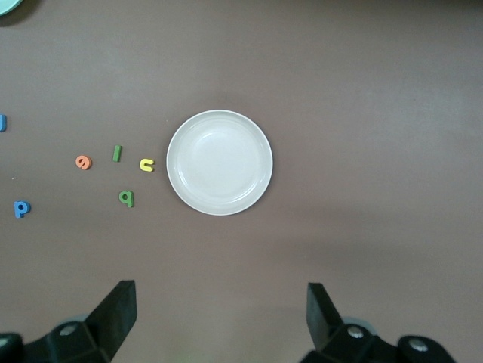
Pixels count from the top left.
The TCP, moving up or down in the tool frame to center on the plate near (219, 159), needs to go 5.8 centimeters up.
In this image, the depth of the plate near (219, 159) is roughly 56.4 centimeters.
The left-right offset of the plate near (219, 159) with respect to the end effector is 3.2 centimeters left.
